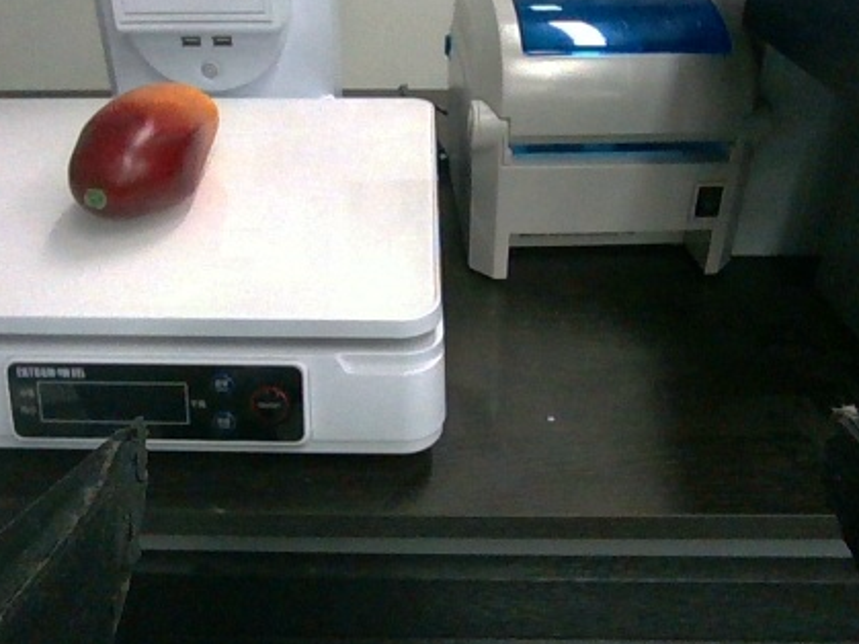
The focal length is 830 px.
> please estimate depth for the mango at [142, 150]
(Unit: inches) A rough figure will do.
roughly 16 inches
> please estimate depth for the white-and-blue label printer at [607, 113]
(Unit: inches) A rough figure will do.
roughly 19 inches
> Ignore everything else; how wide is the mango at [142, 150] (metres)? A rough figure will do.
roughly 0.06 metres
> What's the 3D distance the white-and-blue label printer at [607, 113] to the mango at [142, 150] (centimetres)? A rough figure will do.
roughly 26 centimetres
